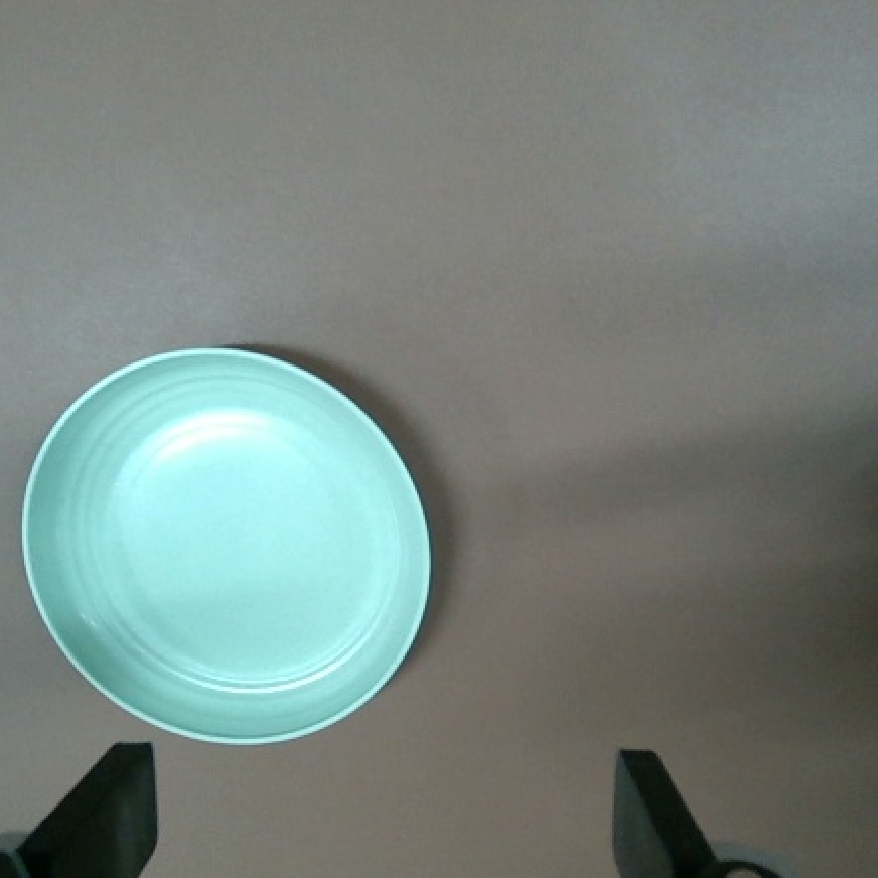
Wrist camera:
Operator: How far forward until the jaws are level with the green plate at (228, 546)?
Robot: Close to 23.4 cm.
